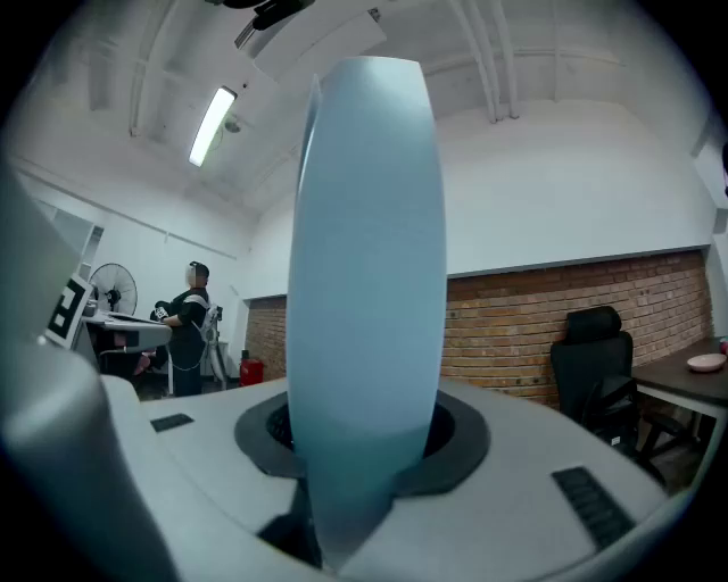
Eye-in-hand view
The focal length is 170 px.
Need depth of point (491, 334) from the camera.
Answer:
86.8cm.
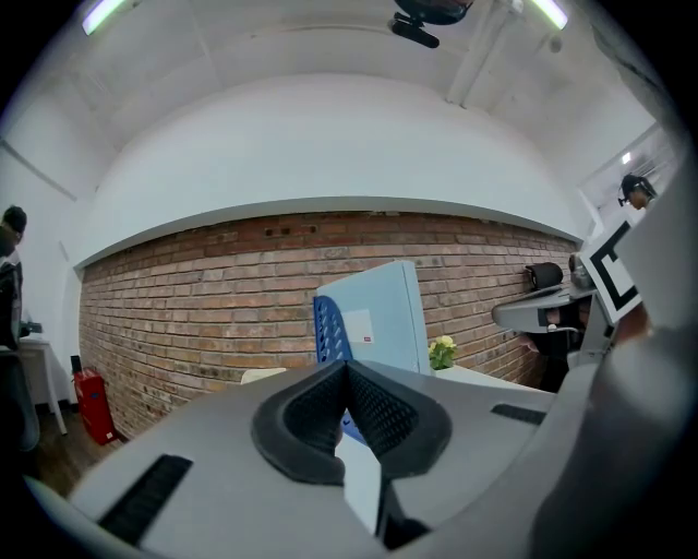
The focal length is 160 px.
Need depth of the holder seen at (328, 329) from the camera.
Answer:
33.4cm.
